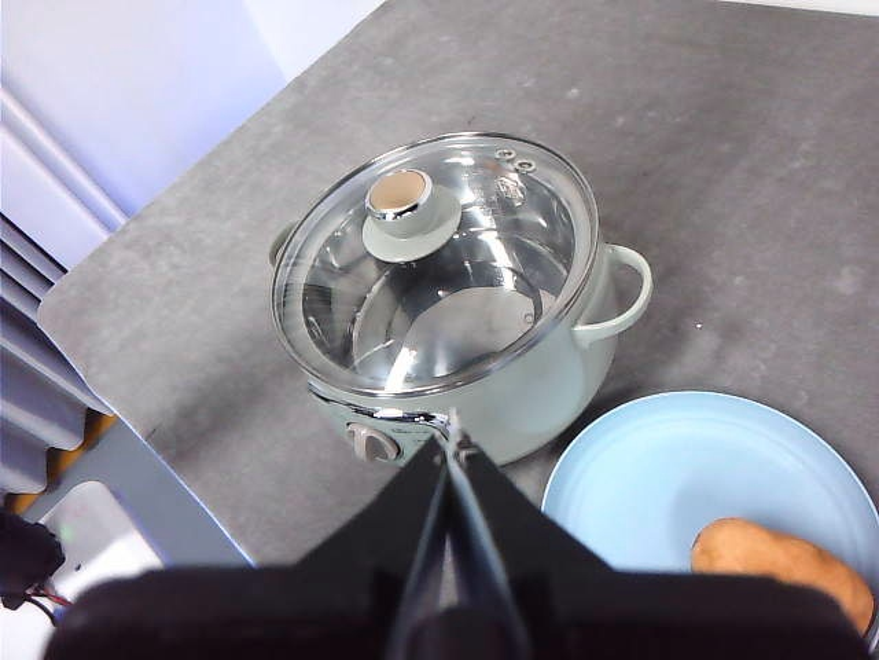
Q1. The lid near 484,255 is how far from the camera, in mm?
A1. Estimated at 535 mm.

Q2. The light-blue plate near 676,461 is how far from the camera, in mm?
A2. Estimated at 434 mm.

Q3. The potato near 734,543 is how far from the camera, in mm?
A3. Estimated at 347 mm.

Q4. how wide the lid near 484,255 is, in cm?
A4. About 23.4 cm.

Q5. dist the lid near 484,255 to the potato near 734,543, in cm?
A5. 29.3 cm

